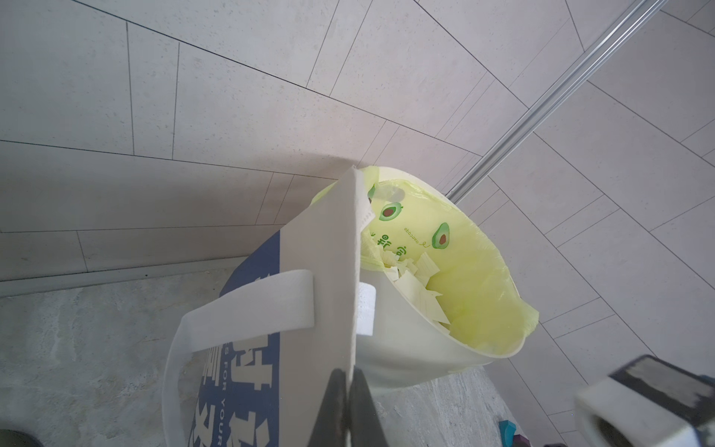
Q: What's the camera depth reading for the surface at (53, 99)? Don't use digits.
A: Twenty-three centimetres.
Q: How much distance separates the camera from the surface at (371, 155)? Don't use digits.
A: Forty-seven centimetres.
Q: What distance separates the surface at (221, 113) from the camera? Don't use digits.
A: Thirty centimetres.
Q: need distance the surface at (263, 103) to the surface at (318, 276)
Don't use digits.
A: Twenty-seven centimetres.
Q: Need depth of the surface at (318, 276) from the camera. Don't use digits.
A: Twelve centimetres.
